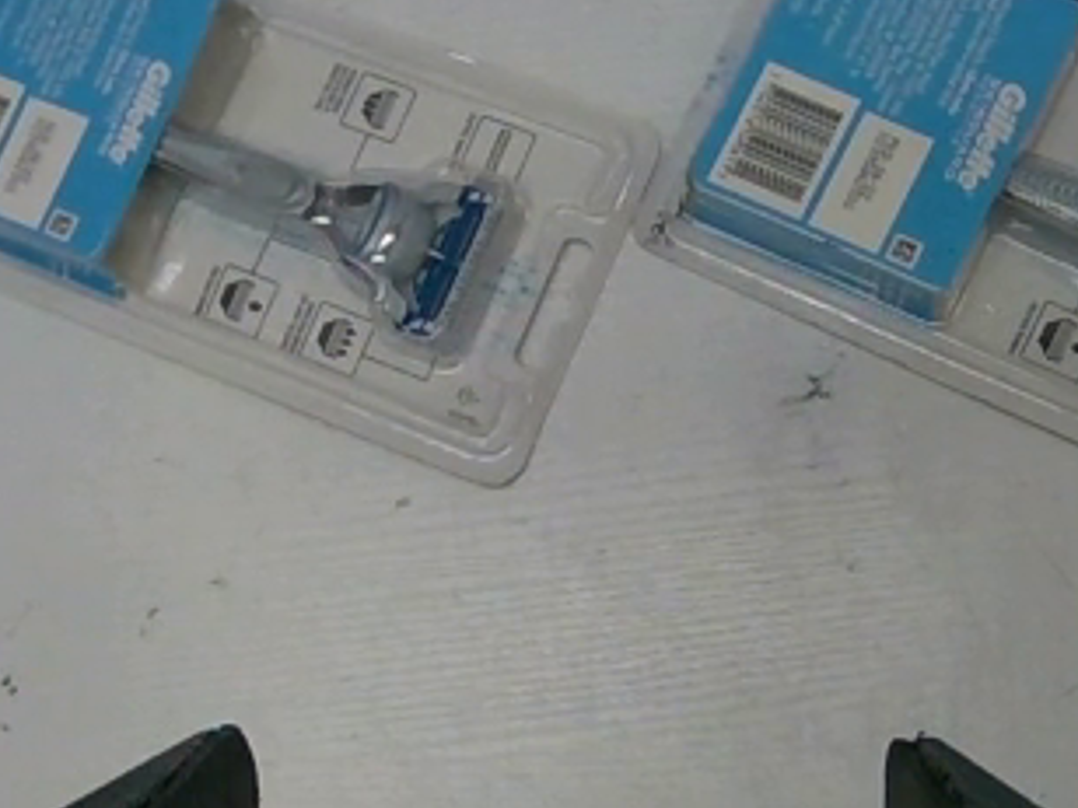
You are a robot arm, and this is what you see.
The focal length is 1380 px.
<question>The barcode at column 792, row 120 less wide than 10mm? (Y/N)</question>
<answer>N.</answer>
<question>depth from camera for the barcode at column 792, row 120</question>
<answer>329mm.</answer>
